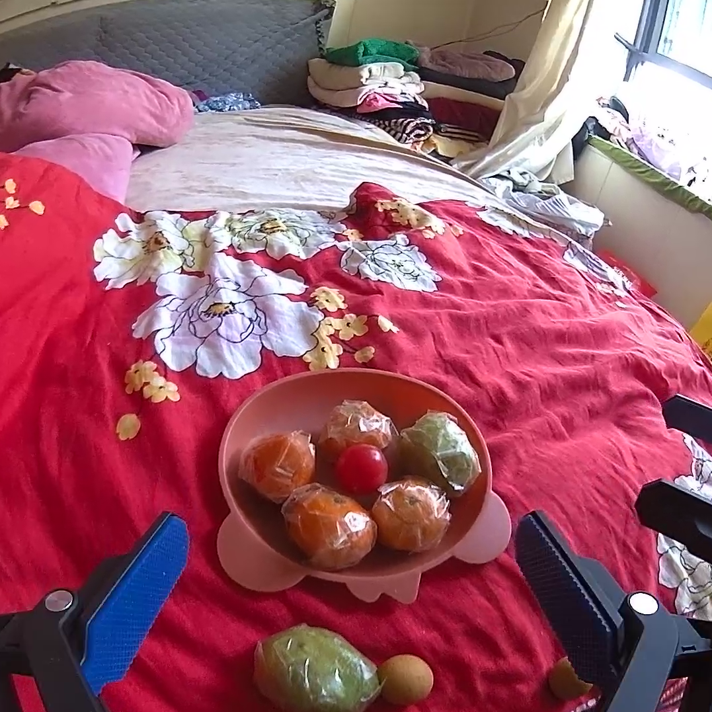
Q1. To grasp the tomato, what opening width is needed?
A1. 2.7 cm

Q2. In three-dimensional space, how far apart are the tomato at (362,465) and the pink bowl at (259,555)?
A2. 6.9 cm

